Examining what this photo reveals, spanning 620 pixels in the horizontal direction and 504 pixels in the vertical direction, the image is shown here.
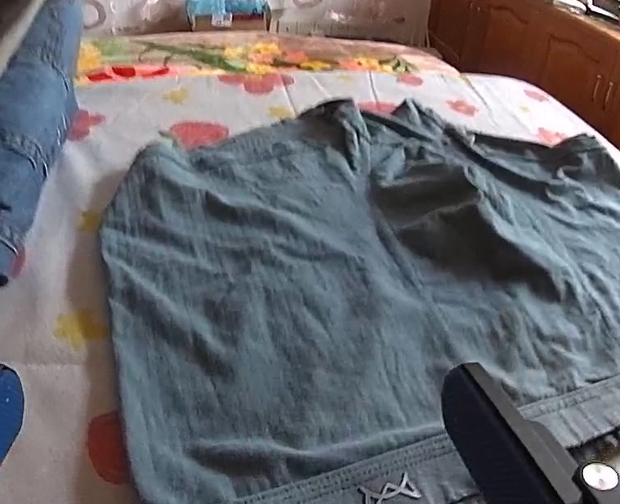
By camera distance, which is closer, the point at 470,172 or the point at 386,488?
the point at 386,488

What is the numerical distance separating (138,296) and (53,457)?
88 millimetres

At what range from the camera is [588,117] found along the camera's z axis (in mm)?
1514

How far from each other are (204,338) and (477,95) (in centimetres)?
42.0

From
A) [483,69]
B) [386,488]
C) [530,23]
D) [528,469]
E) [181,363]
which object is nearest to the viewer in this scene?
[528,469]

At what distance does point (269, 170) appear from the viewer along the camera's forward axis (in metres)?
0.332

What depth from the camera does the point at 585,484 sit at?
0.226ft

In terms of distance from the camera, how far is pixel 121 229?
26.6 centimetres

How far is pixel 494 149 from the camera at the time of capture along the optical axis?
0.408m

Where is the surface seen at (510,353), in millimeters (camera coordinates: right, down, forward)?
(102, 51, 238)

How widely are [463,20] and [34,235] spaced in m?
2.186

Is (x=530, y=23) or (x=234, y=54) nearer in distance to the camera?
(x=234, y=54)

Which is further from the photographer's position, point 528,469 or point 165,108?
point 165,108

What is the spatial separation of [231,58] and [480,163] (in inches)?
41.11

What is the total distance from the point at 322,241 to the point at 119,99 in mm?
247

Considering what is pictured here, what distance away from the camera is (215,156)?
33.6 cm

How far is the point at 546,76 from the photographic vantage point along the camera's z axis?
65.10 inches

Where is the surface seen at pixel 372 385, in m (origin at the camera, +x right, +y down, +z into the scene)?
(0.028, 0.058, 0.214)

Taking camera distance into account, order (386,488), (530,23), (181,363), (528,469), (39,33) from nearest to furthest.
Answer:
(528,469) < (386,488) < (181,363) < (39,33) < (530,23)

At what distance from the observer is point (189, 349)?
21.6 centimetres

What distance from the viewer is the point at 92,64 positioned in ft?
3.717

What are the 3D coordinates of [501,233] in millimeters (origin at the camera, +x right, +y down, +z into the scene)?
(116, -10, 289)

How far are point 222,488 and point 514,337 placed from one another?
0.162m
